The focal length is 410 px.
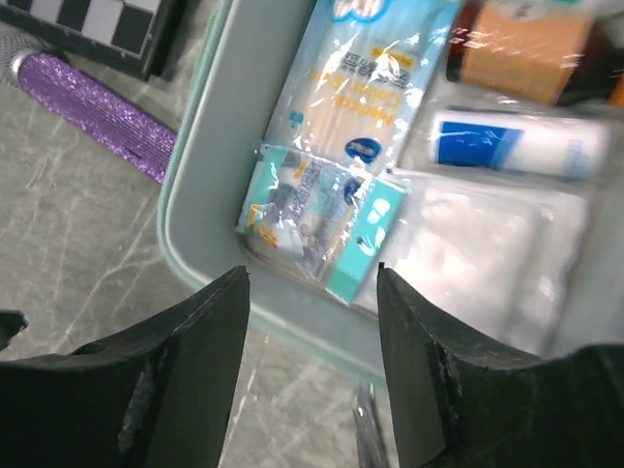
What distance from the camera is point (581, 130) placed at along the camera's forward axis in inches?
7.50

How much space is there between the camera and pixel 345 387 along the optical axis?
275mm

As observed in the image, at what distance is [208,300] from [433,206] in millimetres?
158

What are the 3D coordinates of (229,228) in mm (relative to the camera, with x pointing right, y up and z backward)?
(-57, 4, -284)

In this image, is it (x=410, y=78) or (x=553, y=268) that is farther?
(x=410, y=78)

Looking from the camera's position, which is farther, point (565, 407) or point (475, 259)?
point (475, 259)

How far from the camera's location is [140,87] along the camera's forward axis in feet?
1.14

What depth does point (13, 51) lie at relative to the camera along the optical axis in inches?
13.49

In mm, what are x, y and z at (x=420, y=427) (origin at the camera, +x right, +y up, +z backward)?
(21, -38, -79)

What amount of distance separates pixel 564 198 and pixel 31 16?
0.45m

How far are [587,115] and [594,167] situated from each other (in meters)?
0.03

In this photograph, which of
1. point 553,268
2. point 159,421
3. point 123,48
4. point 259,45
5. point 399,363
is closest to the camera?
point 159,421

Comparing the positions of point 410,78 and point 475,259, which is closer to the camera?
point 475,259

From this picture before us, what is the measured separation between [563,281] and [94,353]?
0.22 meters

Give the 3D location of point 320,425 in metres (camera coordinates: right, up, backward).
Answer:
(0.006, -0.131, -0.281)

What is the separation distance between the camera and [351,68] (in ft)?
0.82

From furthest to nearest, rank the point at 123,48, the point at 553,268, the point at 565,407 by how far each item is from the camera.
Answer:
the point at 123,48 → the point at 553,268 → the point at 565,407

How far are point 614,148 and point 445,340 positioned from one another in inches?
7.07

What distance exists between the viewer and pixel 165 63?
0.34 metres

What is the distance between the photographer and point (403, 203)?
9.39 inches

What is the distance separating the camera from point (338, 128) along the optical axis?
0.848 feet

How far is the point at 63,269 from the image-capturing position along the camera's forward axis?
37.9 centimetres

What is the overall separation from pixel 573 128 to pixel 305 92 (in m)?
0.16
